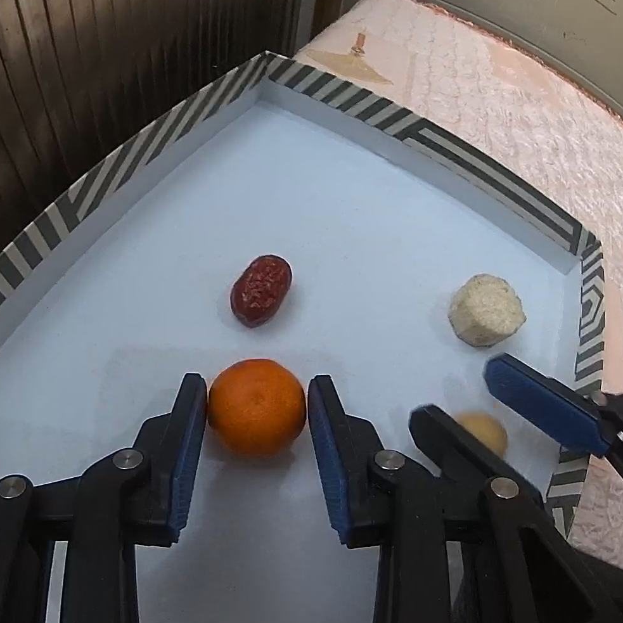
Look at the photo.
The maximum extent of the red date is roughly 2.9 centimeters.
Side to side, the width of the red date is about 1.8 centimeters.
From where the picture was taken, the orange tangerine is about 10.8 centimeters away.
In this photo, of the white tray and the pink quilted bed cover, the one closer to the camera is the white tray.
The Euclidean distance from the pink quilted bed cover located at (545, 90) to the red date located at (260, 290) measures 46.3 centimeters.
